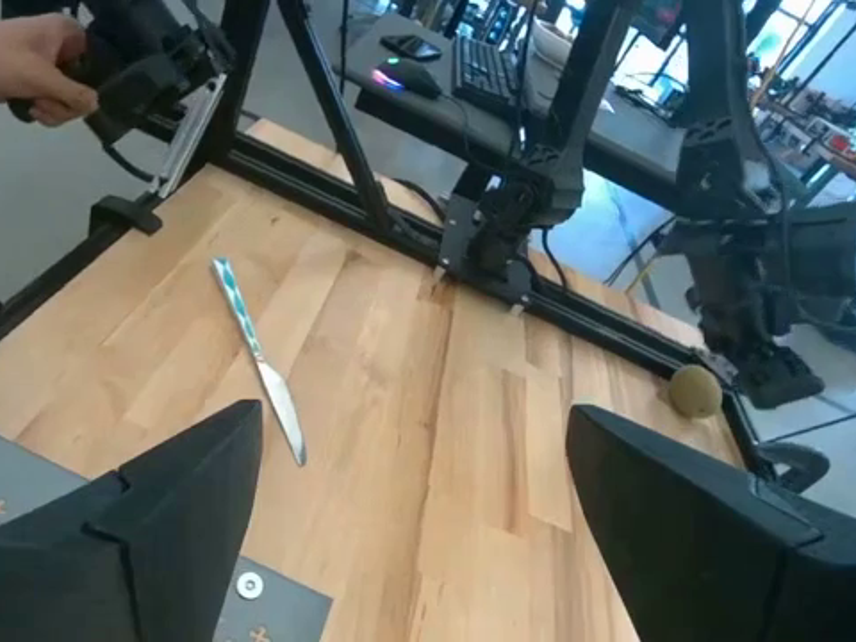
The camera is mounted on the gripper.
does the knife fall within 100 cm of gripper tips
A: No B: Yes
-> B
